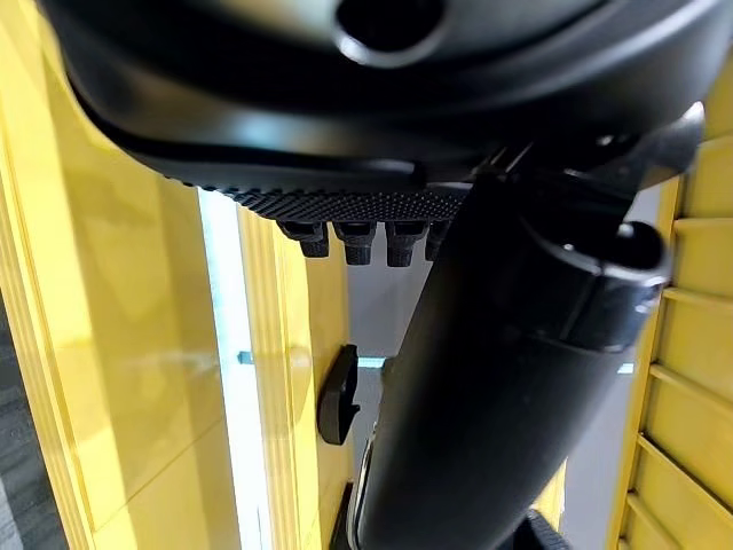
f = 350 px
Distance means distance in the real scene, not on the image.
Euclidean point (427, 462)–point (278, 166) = 6.7 centimeters
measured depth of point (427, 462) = 7.4 centimeters
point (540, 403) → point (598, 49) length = 5.5 centimeters
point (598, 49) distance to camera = 4.4 centimeters
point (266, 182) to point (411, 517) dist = 8.3 centimeters
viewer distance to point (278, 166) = 6.4 centimeters
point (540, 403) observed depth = 6.3 centimeters
